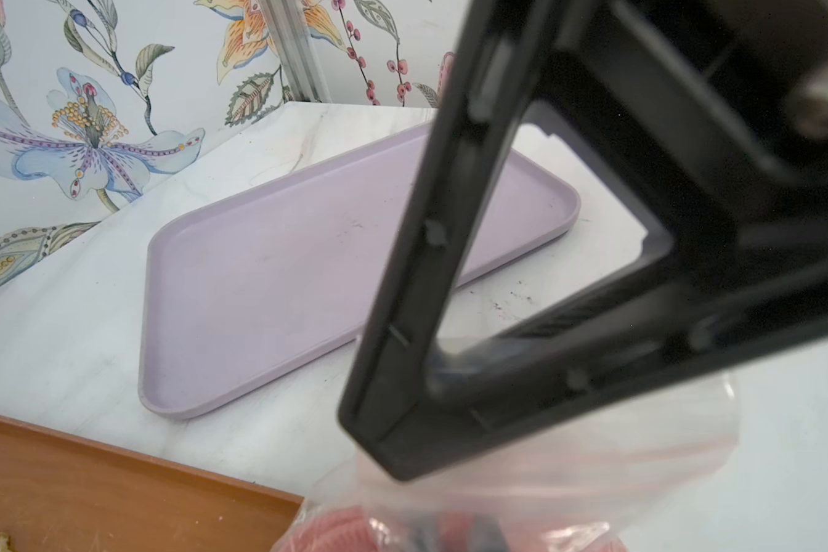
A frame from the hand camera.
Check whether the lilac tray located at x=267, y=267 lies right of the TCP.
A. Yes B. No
B

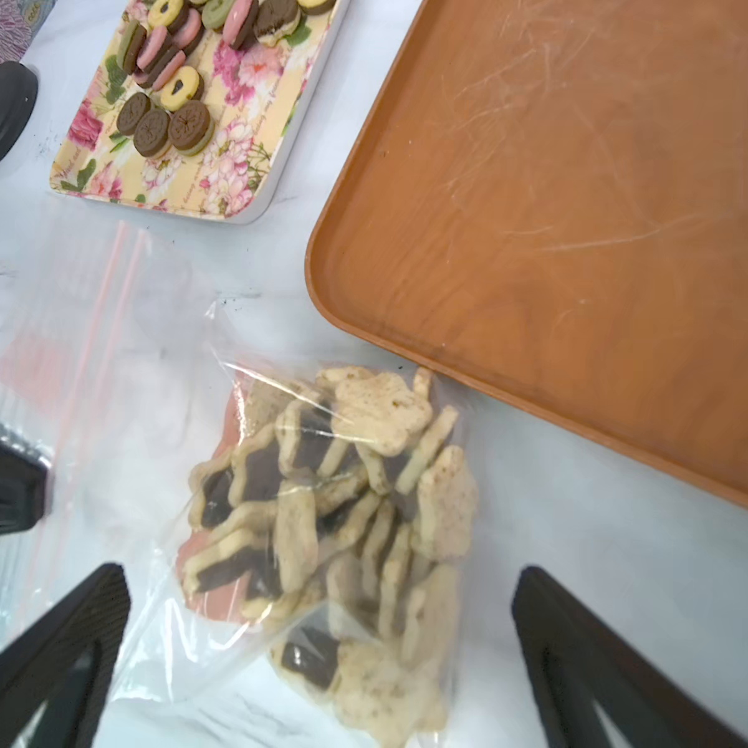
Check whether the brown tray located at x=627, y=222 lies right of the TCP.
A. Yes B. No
A

